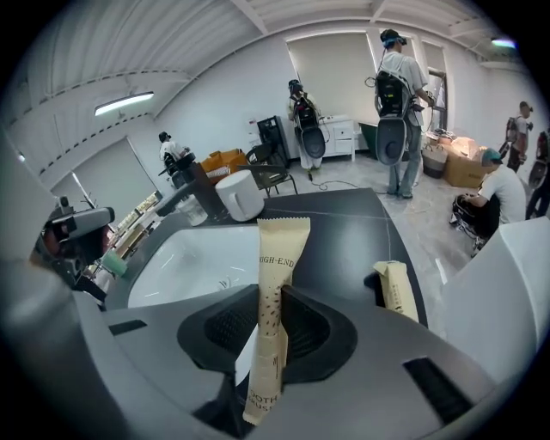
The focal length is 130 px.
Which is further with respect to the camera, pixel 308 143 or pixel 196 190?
pixel 308 143

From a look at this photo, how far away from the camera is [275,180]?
4.448 ft

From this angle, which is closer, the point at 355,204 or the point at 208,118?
the point at 355,204

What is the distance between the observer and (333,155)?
2.07 m

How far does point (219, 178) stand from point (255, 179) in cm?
200.4

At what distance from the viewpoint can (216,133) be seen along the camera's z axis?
103.39 inches

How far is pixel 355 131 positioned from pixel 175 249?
3023mm

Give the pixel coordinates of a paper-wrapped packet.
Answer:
(397,289)

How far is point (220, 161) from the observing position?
2946mm

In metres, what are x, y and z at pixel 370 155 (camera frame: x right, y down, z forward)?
(1.941, -1.328, 2.078)

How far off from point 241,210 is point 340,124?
2.41 meters

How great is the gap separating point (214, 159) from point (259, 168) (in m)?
2.47

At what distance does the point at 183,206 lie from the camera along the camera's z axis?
0.33m

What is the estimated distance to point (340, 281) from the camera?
152 mm

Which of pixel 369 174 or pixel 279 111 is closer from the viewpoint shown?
pixel 369 174

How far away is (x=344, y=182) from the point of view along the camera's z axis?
164.2 cm

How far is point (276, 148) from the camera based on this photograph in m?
2.34

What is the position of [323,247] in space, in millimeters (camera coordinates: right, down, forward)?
(79, 41, 196)
